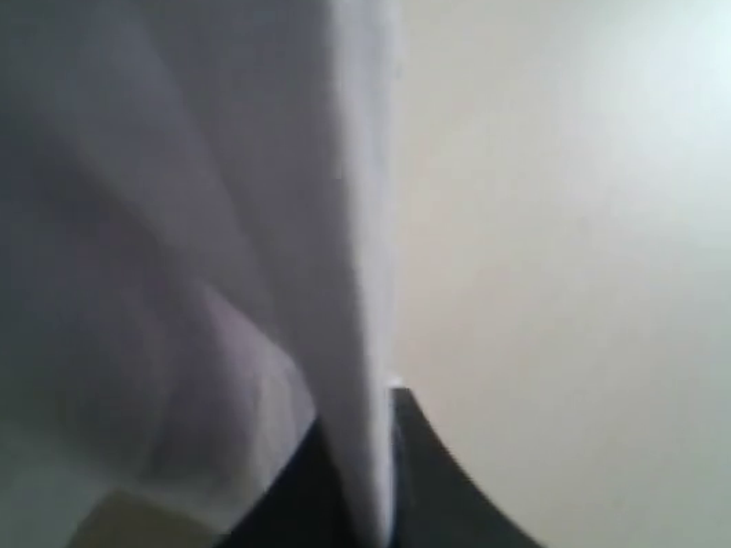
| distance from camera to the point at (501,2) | 317 mm. |
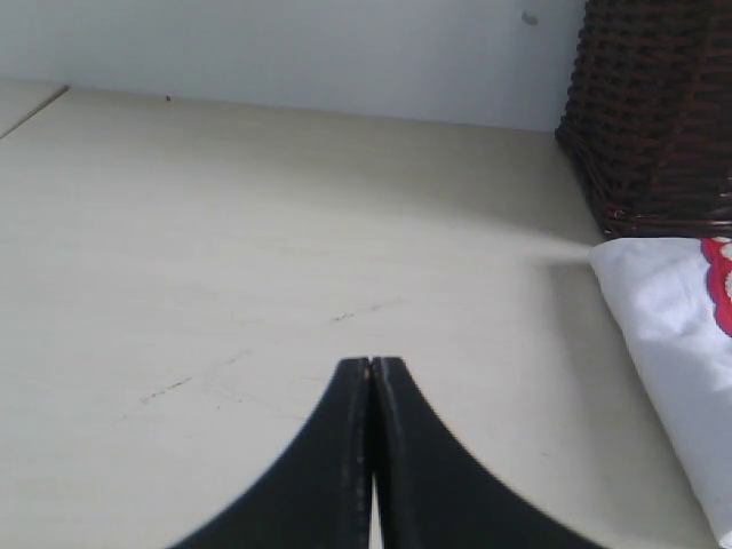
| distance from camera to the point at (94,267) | 415 mm. |
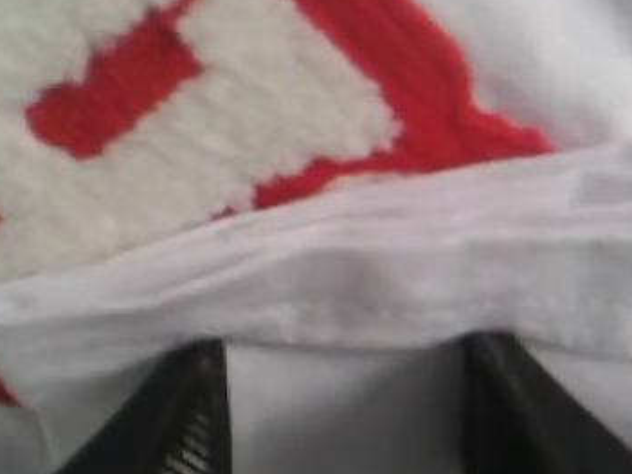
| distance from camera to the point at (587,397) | 121 mm. |
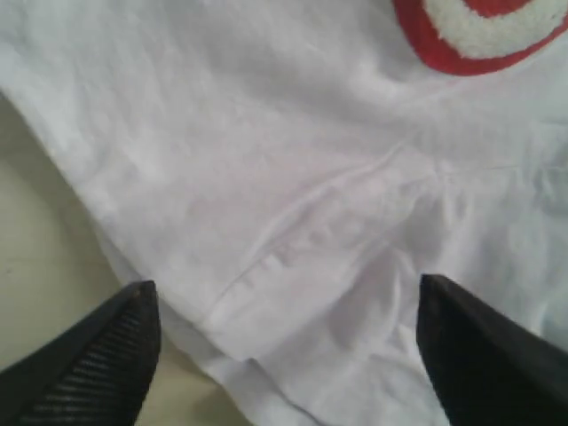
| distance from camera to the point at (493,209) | 220 mm. |
